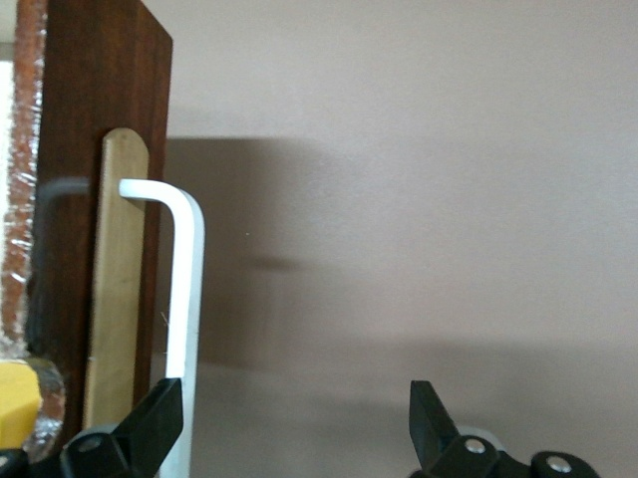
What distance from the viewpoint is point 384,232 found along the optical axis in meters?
0.283

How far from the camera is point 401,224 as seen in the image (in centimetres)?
28.2

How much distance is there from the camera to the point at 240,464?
296 millimetres

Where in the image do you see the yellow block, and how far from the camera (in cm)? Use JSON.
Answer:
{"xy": [15, 404], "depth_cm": 16.0}

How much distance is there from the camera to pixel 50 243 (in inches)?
5.21

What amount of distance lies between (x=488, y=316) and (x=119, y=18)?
10.82 inches

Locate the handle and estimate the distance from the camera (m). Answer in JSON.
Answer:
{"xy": [184, 299], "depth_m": 0.153}

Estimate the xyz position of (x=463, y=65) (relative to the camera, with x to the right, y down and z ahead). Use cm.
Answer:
(10.2, -12.9, 27.7)

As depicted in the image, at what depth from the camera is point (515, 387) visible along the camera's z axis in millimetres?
270

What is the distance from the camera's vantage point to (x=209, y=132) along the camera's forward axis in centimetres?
30.2

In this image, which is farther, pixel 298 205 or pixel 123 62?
pixel 298 205

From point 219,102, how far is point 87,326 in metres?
0.209

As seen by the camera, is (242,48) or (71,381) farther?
(242,48)

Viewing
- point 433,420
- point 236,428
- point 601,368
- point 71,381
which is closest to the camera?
point 433,420

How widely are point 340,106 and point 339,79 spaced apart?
20 millimetres

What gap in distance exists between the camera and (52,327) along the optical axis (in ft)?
0.438

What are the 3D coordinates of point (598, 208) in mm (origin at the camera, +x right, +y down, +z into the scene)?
(190, -24, 263)

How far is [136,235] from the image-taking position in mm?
170

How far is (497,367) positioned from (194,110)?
29.8 centimetres
